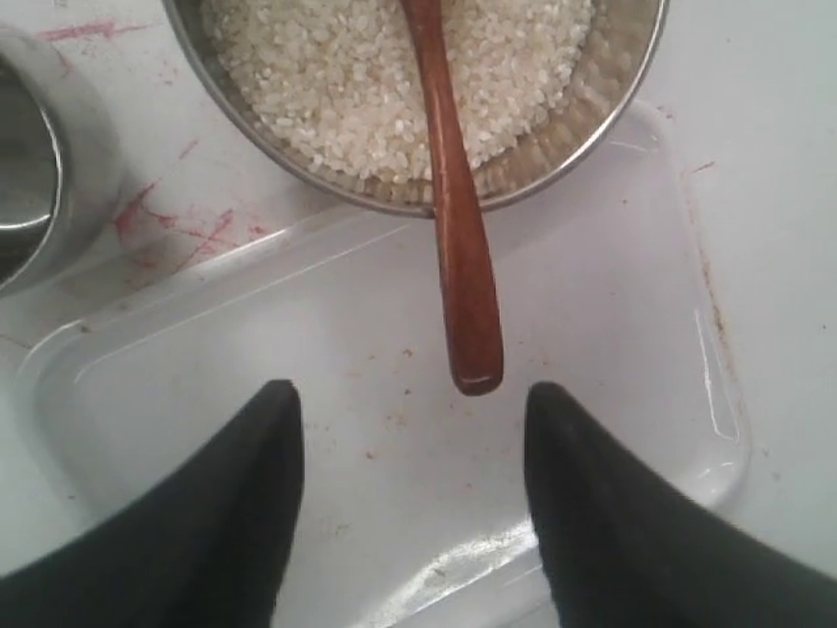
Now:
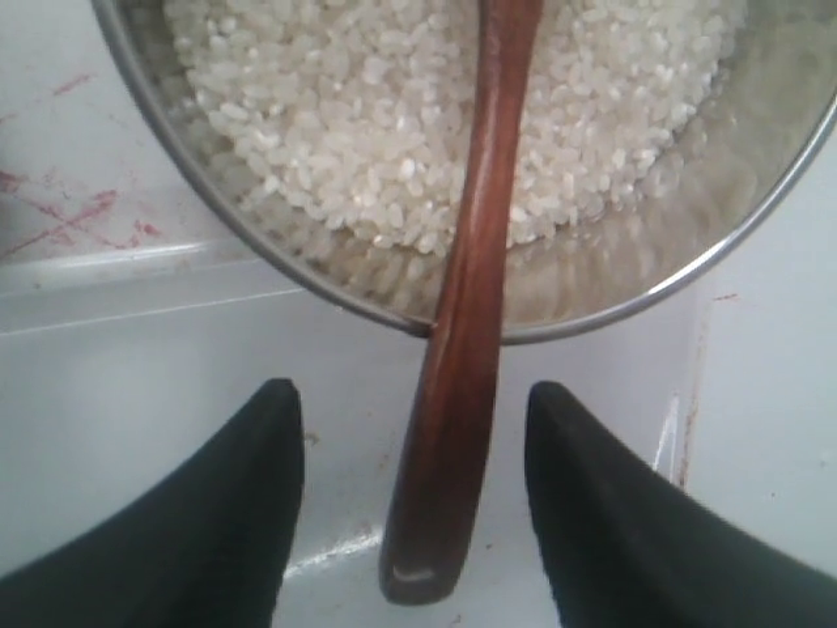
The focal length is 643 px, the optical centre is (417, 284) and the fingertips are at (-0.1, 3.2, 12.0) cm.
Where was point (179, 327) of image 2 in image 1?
[294, 288]
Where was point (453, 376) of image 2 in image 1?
[453, 232]
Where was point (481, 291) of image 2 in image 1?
[455, 176]
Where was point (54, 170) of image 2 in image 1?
[192, 206]
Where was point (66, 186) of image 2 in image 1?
[201, 215]
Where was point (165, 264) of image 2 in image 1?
[273, 246]
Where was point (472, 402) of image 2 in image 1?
[471, 245]
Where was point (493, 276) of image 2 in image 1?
[460, 165]
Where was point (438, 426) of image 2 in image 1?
[454, 264]
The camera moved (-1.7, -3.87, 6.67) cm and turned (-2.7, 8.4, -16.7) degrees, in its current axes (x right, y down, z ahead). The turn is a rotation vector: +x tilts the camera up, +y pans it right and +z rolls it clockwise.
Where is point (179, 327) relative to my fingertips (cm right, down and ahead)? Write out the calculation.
In image 1: (294, 288)
Lens distortion: small
Corrected for the turn = (294, 288) rotated by (2.7, -8.4, 16.7) degrees = (202, 207)
Shift in y = 207 - 327 = -120 px
Pixels from centre = 207 - 284 = -77 px
Depth = (focal length * move down - pixels from centre * move ahead) / shift = (643 * (-3.87) - (-77) * 6.67) / (-120) = (-2488.41 - (-513.59)) / (-120) = -1974.82 / (-120) = 16.5 cm
Right of the camera = (x - centre x) * depth / focal length = (179 - 417) * 16.5 / 643 = -6.1 cm
Down from the camera = (y - centre y) * depth / focal length = (327 - 284) * 16.5 / 643 = 1.1 cm
From the fingertips = (right, down, depth) - fingertips = (-6.1, 1.1, 16.5) - (-0.1, 3.2, 12.0) = (-6.0, -2.1, 4.5) cm
Would closing now pinch that exact spot? no
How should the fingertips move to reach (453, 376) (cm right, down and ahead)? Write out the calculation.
In image 1: (453, 232)
Lens distortion: small
Corrected for the turn = (453, 232) rotated by (2.7, -8.4, 16.7) degrees = (378, 201)
Shift in y = 201 - 376 = -175 px
Pixels from centre = 201 - 284 = -83 px
Depth = (focal length * move down - pixels from centre * move ahead) / shift = (643 * (-3.87) - (-83) * 6.67) / (-175) = (-2488.41 - (-553.61)) / (-175) = -1934.8 / (-175) = 11.1 cm
Right of the camera = (x - centre x) * depth / focal length = (453 - 417) * 11.1 / 643 = 0.6 cm
Down from the camera = (y - centre y) * depth / focal length = (376 - 284) * 11.1 / 643 = 1.6 cm
From the fingertips = (right, down, depth) - fingertips = (0.6, 1.6, 11.1) - (-0.1, 3.2, 12.0) = (0.7, -1.6, -0.9) cm
Would closing now pinch that exact spot? no
